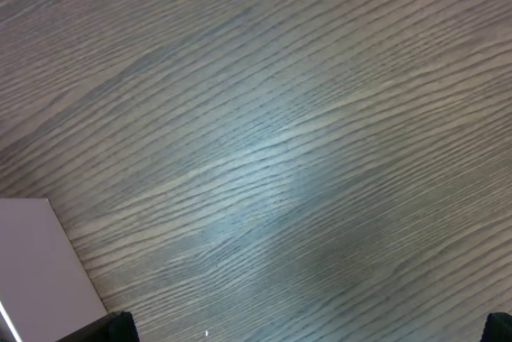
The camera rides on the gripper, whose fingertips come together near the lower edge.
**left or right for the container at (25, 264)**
Confirmed: left.

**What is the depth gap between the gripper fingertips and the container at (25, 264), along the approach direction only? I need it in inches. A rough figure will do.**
Still 6in.

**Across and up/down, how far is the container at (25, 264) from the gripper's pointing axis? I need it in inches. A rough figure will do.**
It's 8in left and 3in down in the gripper's frame.

